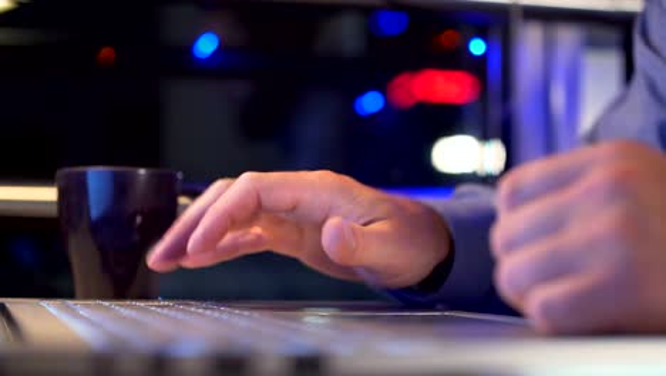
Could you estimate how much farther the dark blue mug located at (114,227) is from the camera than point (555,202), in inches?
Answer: 11.7
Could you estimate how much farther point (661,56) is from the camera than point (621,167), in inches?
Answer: 21.0
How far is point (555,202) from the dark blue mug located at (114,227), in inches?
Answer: 15.7
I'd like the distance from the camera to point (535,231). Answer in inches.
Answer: 26.4
